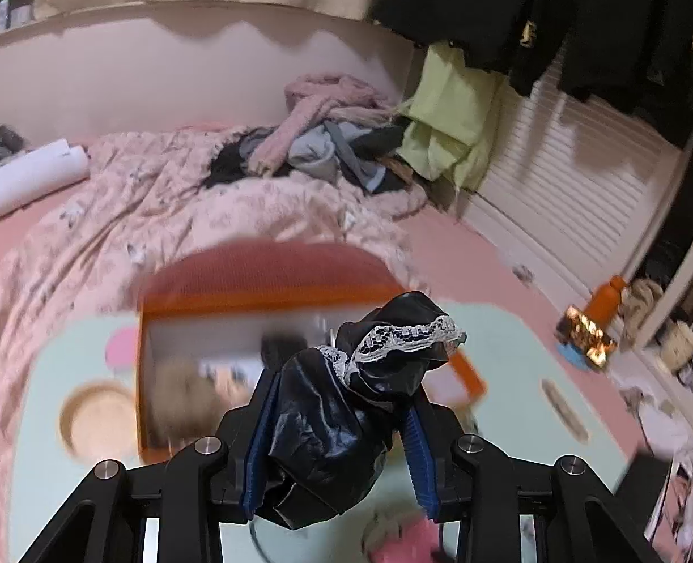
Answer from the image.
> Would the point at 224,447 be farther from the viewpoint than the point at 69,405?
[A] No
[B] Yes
A
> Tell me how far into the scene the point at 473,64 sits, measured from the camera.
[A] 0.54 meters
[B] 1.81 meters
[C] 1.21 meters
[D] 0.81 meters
D
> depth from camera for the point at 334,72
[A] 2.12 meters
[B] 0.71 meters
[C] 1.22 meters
C
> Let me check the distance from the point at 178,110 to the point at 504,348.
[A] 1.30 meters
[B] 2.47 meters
A
